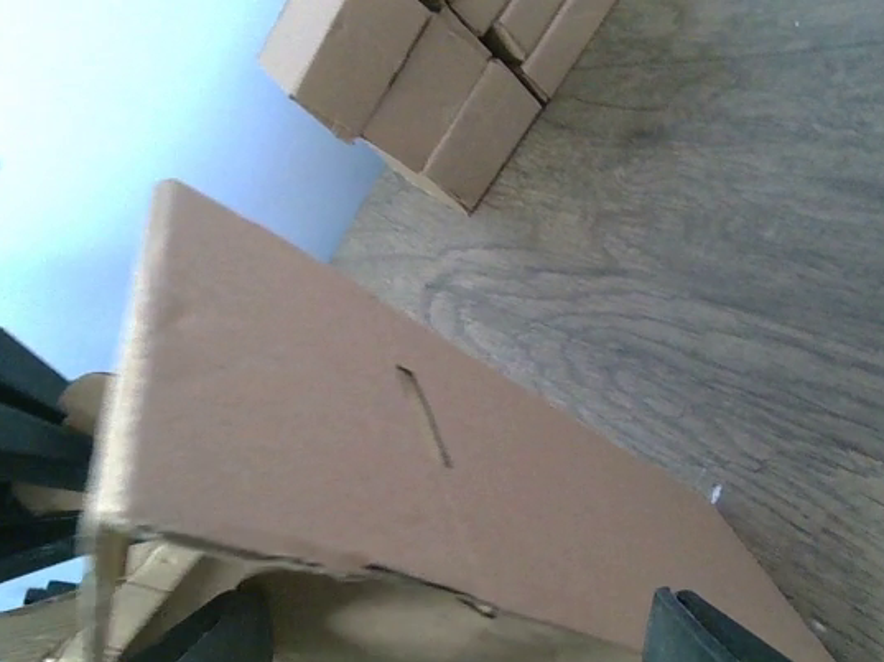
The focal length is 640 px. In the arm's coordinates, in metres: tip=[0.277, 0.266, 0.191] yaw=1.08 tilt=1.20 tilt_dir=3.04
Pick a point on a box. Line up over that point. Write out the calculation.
Box: at (438, 78)
Where the gripper would land: (458, 627)
Offset right in the image ≈ -0.106 m
Offset up in the image ≈ 0.398 m
Image right, in the arm's axes = (cos(yaw), sin(yaw)) = (cos(1.08), sin(1.08)) = (0.471, 0.882)
Image up, in the arm's axes = (-sin(yaw), cos(yaw)) = (-0.882, 0.471)
Move = offset right × image right + offset up × image up = -0.106 × (0.471, 0.882) + 0.398 × (-0.882, 0.471) = (-0.401, 0.094) m
Target = tip + move = (0.277, 0.266) + (-0.401, 0.094) = (-0.124, 0.360) m
Distance to move = √((-0.401)² + 0.094²) = 0.412 m
Lined up to begin with (within 0.02 m)? 0.412 ≥ 0.02, so no
